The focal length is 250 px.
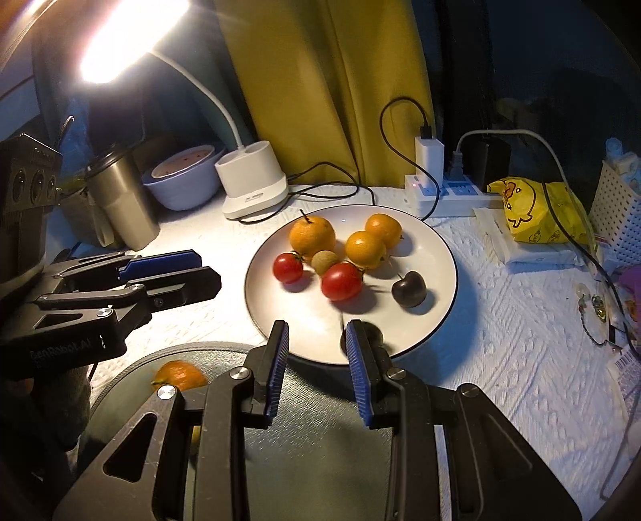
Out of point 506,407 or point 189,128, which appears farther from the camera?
point 189,128

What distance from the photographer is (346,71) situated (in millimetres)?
233

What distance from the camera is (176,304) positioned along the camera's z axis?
11.0 cm

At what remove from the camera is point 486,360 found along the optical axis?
0.14 meters

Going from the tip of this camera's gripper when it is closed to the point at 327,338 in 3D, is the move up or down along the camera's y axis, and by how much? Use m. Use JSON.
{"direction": "down", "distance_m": 0.021}

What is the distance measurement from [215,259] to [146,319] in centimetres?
18.5

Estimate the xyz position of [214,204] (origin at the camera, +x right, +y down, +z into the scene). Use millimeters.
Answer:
(-173, -96, 381)

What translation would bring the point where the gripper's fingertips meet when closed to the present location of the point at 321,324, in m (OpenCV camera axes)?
(0.002, 0.013, 0.060)

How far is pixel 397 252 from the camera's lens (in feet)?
0.75

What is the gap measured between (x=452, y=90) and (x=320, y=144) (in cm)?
21.2

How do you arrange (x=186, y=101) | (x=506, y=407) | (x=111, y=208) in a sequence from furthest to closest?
(x=186, y=101)
(x=111, y=208)
(x=506, y=407)

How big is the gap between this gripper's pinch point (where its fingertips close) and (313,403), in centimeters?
6.2

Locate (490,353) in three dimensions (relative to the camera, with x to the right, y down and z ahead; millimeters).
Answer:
(132, 70, 144)

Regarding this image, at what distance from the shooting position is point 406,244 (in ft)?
0.75

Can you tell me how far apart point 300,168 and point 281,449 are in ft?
1.20

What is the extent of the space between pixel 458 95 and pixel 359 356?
35.3cm

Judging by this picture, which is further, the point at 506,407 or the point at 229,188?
the point at 229,188

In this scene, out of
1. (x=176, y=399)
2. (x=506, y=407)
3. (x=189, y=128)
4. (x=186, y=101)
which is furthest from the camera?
(x=189, y=128)

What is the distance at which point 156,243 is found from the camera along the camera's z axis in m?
0.33

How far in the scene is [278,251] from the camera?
242 millimetres

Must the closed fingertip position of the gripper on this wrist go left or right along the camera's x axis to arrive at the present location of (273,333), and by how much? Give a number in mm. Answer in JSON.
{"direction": "left", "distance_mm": 21}

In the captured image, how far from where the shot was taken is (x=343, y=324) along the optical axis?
187mm

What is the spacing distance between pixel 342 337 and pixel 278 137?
0.30 meters

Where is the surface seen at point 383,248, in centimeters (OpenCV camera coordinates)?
(5.7, -1.2, 20.6)

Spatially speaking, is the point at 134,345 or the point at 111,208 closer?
the point at 134,345

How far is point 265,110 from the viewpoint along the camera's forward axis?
304mm

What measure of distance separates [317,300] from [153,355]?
6.63 inches
